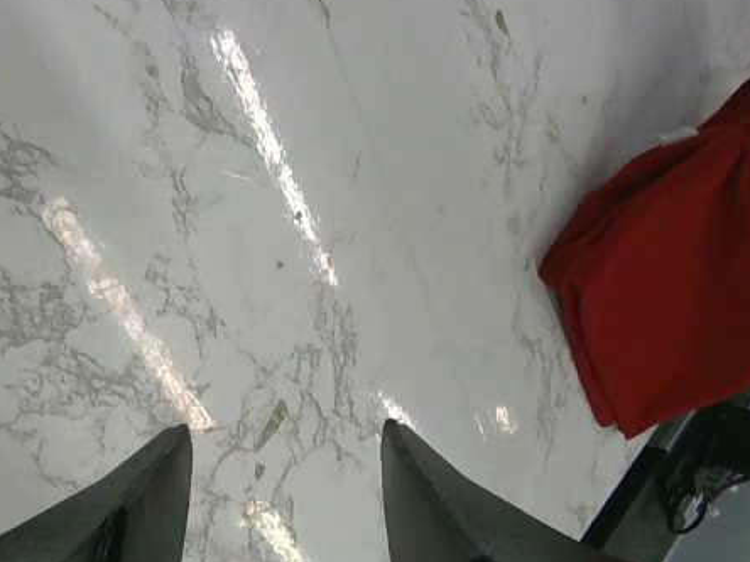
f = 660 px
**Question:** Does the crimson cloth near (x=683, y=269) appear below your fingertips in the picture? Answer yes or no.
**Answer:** No.

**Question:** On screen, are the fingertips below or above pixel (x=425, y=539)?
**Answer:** Above.

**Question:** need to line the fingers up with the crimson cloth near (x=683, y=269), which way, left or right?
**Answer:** Right.

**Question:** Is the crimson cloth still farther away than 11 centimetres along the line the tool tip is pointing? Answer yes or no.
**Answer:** Yes.

